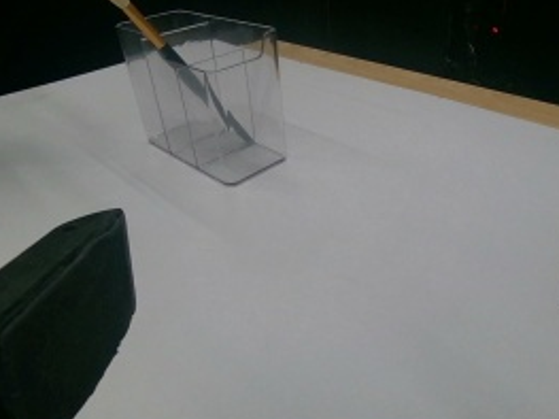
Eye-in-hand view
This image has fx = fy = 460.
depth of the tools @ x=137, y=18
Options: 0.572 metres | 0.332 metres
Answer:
0.332 metres
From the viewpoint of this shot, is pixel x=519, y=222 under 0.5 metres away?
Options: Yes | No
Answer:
Yes
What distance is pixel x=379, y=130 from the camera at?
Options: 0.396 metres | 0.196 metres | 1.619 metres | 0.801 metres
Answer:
0.396 metres
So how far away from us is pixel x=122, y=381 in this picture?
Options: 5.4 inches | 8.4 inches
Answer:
8.4 inches
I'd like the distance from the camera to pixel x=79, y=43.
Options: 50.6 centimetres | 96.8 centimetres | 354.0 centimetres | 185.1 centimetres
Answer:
96.8 centimetres
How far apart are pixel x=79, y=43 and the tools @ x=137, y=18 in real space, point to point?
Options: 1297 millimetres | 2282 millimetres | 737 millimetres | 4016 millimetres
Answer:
737 millimetres
